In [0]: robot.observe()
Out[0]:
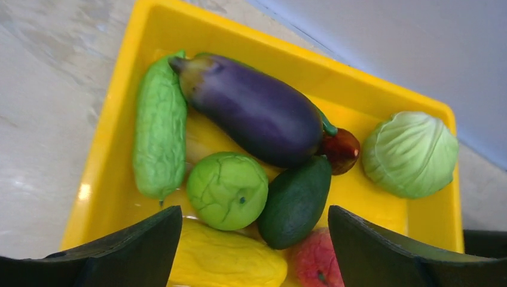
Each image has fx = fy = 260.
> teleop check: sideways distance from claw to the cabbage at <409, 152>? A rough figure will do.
Right: 156 mm.
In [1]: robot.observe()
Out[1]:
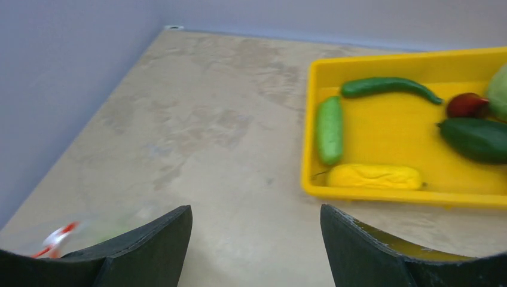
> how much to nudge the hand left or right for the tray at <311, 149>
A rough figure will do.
Right: 82 mm.
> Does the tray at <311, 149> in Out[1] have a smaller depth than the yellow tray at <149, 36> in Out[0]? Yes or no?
No.
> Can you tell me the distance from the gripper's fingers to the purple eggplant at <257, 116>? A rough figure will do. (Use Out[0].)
About 88 mm.
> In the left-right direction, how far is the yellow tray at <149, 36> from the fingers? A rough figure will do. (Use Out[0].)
Left: 86 mm.
